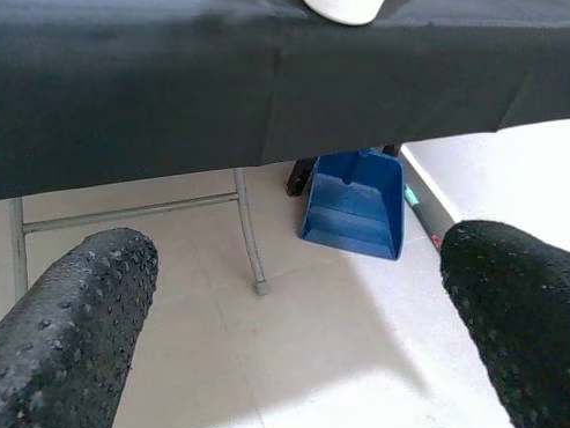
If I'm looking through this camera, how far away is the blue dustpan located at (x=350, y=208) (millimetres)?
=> 1059
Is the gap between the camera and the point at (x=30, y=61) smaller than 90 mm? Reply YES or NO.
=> NO
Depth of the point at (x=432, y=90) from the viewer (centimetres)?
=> 39.5
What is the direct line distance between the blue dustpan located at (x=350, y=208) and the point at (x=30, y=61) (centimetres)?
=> 87.0
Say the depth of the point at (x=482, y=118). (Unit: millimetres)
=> 458
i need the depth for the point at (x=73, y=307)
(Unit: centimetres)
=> 6.6
